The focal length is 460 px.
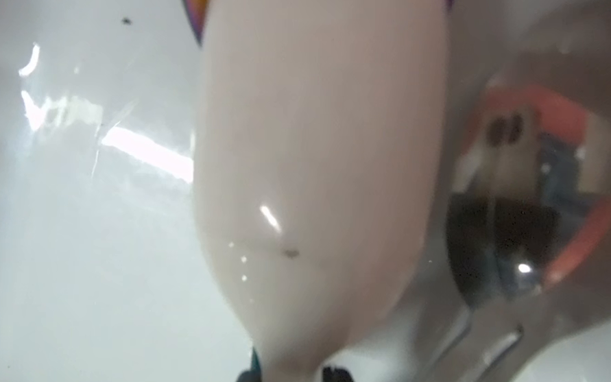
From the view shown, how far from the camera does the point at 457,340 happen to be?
0.092 metres

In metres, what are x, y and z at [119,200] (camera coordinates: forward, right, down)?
(0.097, -0.039, 0.002)

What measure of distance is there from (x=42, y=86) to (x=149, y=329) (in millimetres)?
60

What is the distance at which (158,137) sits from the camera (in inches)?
3.48

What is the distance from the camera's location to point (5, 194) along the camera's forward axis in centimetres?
9.9

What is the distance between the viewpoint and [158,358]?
0.121m

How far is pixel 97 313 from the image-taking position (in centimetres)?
11.6

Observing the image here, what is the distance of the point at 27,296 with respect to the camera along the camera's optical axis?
116 mm

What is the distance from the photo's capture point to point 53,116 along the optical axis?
0.088 meters

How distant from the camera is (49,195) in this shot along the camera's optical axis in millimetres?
99

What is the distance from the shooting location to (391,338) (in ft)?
0.308

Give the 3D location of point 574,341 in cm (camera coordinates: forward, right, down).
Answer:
(9.6, 5.2, 2.7)

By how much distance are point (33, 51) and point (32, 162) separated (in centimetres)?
2.4

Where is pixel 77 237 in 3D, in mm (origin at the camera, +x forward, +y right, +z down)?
(104, -52, 9)
